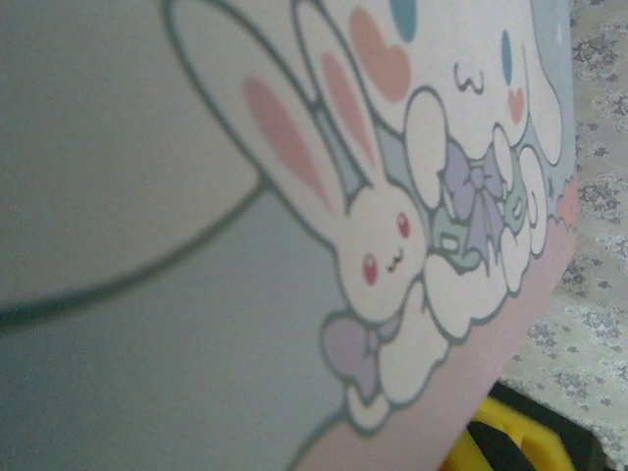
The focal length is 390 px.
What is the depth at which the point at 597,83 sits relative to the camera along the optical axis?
477 millimetres

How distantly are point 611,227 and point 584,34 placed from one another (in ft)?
0.807

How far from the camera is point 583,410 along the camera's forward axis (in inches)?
22.12

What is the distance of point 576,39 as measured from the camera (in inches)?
18.97

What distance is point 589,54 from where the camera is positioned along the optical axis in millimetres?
476

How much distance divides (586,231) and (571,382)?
0.748ft

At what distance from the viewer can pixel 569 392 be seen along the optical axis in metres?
0.568

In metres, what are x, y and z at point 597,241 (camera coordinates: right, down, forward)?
(0.383, 0.008, 0.511)

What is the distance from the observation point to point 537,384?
23.46 inches

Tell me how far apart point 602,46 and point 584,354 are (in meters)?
0.411

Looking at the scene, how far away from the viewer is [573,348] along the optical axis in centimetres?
55.3

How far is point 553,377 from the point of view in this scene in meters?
0.578

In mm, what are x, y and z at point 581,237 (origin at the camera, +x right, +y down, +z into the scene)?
(369, 3, 522)

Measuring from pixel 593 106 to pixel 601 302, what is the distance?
26.2 centimetres

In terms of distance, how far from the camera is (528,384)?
605mm

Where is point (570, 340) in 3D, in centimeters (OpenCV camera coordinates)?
(37.7, 15.2, 55.4)
